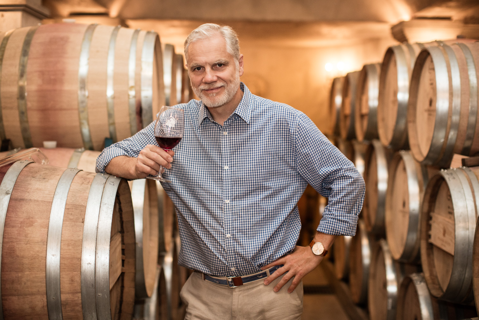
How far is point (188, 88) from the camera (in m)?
4.332
